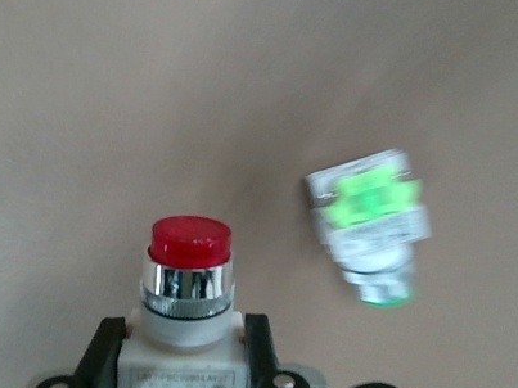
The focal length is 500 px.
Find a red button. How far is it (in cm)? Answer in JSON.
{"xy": [188, 243], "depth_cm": 14.3}
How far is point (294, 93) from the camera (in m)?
0.213
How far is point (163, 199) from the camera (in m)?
0.219
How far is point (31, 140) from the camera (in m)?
0.209
